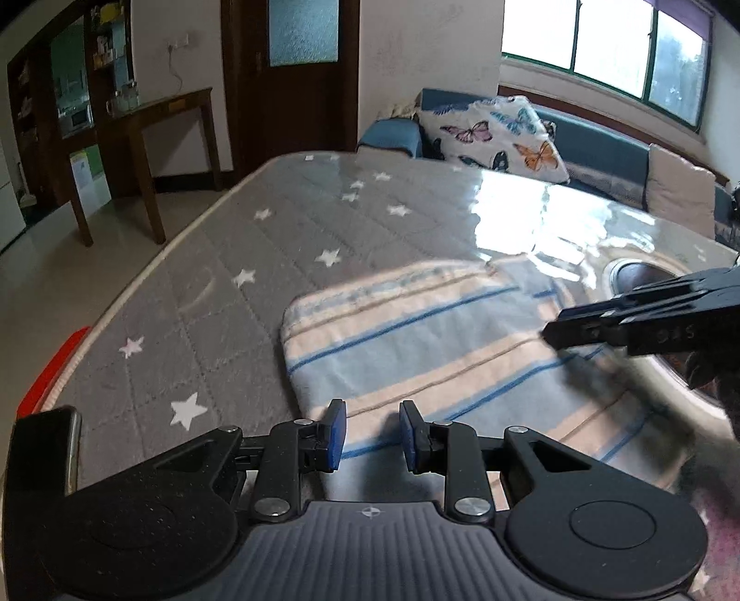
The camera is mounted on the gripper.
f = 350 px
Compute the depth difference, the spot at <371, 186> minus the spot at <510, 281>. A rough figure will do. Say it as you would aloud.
Eight inches

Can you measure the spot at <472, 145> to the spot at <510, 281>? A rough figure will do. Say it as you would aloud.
Fifty-two inches

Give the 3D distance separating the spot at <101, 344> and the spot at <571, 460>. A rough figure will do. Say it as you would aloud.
Twelve inches

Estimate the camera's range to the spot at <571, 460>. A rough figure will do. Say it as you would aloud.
Three inches

